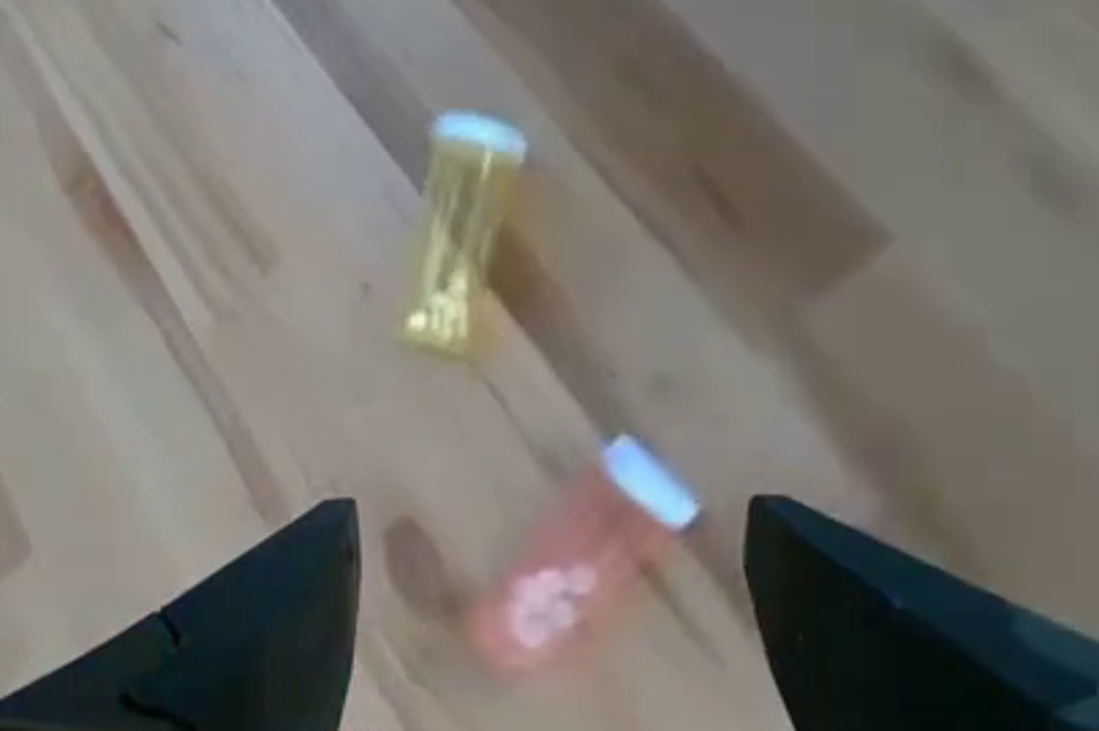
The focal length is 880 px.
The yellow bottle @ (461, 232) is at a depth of 25.2 centimeters.
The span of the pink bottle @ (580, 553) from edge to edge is 2.9 centimeters.
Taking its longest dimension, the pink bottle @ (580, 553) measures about 7.1 centimeters.
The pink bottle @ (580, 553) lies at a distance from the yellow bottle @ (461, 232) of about 9.6 centimeters.
